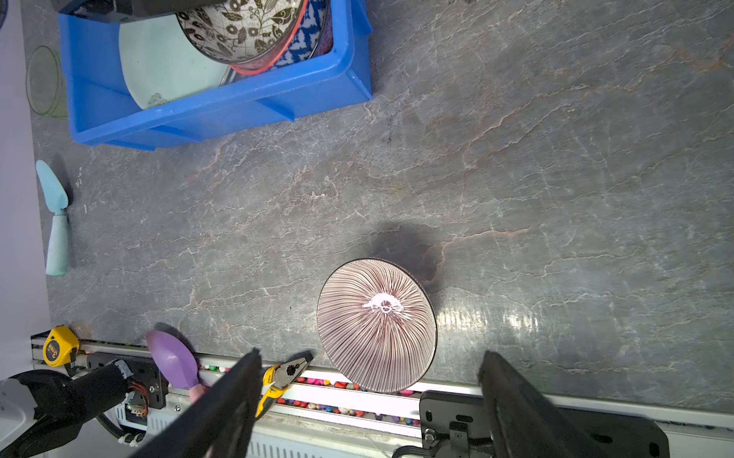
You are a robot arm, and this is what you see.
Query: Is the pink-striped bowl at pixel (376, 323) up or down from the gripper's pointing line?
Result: down
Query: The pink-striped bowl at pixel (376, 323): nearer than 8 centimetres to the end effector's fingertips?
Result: no
